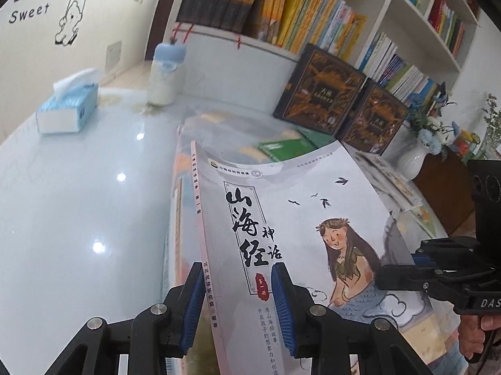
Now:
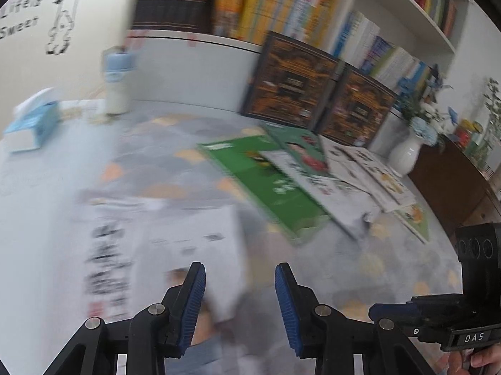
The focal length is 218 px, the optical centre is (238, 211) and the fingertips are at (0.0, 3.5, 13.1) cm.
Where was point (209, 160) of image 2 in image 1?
[270, 158]
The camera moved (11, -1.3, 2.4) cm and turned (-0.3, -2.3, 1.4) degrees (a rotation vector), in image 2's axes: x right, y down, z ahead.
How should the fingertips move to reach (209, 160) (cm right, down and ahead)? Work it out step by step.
Same point in image 1: (270, 158)
Lens distortion: small
With the camera's turn undone = (270, 158) rotated by (0.3, 2.3, -1.4) degrees = (278, 156)
Disparity in x = 278 − 209 = 69 px
Pixels from centre = 278 − 238 = 40 px
Depth = (focal length × move right − pixels from centre × move ahead) ÷ disparity = (218 × 11 − 40 × 2.4) ÷ 69 = (2398 − 96) ÷ 69 = 2302 ÷ 69 = 33.4 cm
Right of the camera ≈ -4.5 cm
Down from the camera ≈ -8.0 cm
From the fingertips = (right, down, depth) − fingertips = (-4.5, -8.0, 33.4) − (0.0, 3.5, 13.1) = (-4.5, -11.5, 20.3) cm
If I closed now, would that point be between the fingertips? no
